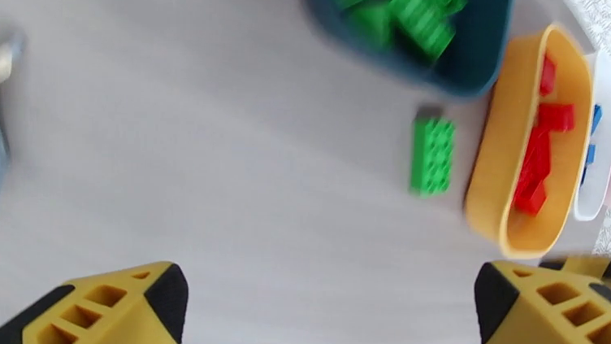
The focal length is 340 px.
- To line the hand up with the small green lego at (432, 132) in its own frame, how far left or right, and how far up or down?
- right: 9.2 cm, then down: 4.6 cm
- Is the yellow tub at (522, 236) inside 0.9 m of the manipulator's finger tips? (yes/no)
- yes
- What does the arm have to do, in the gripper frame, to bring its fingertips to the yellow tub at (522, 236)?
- right: 25.1 cm, then down: 19.7 cm, then forward: 19.1 cm
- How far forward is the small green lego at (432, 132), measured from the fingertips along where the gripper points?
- about 18.5 cm
